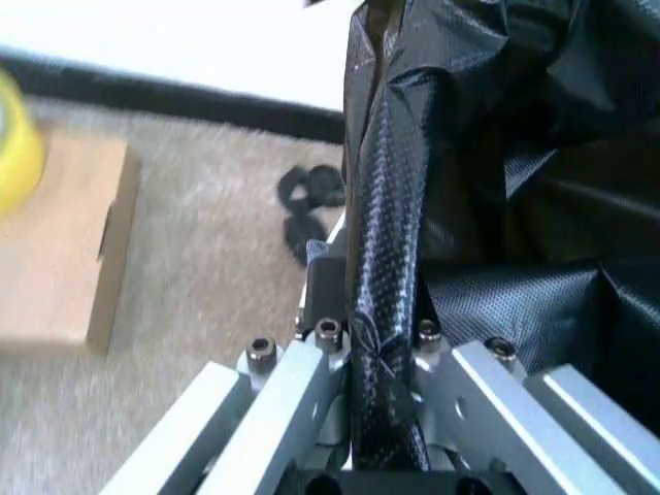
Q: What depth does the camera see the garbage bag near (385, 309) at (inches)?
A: Around 3.6 in.
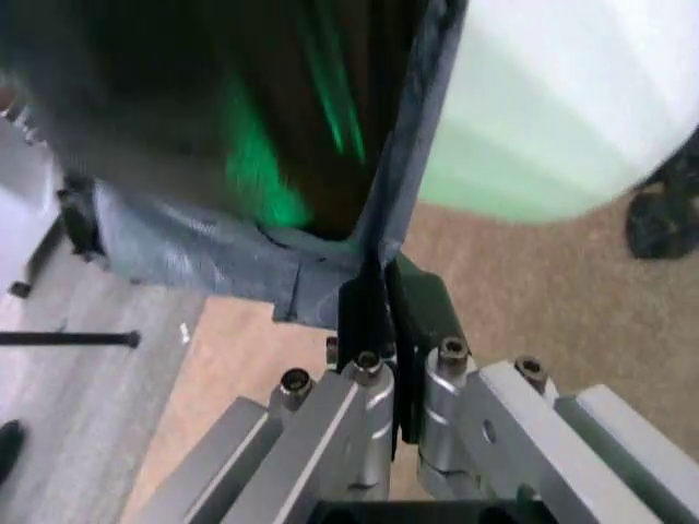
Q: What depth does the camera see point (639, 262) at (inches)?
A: Around 14.6 in.
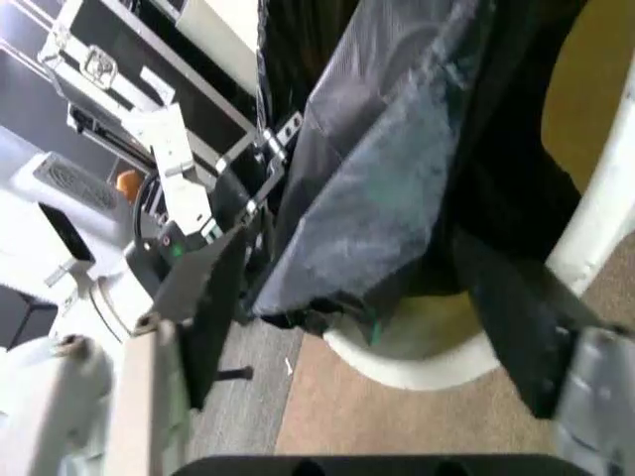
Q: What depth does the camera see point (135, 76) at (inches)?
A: Around 38.0 in.
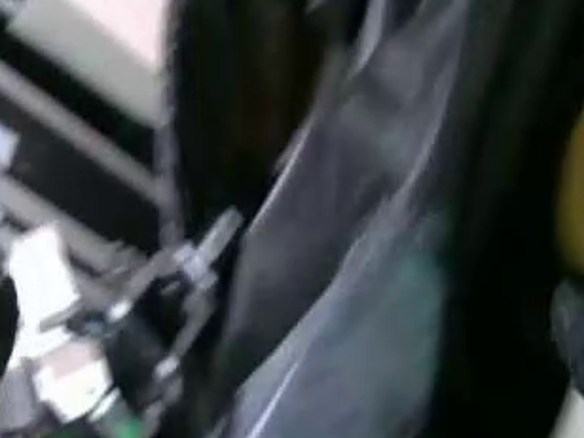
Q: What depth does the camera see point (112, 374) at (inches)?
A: Around 11.2 in.
